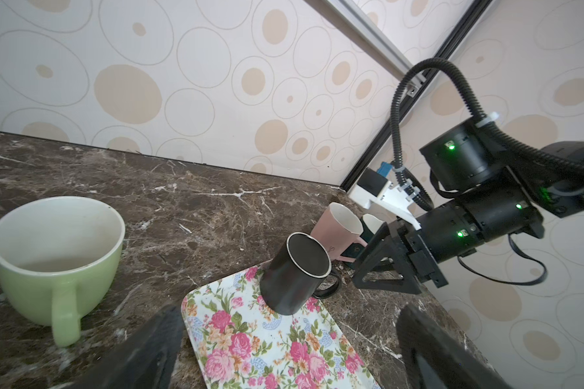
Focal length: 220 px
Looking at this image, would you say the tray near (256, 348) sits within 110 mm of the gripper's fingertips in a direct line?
nope
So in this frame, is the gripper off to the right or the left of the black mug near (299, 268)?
left
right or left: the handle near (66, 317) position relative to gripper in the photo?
left
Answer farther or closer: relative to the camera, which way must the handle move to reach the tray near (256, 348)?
farther
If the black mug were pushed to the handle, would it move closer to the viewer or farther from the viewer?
closer
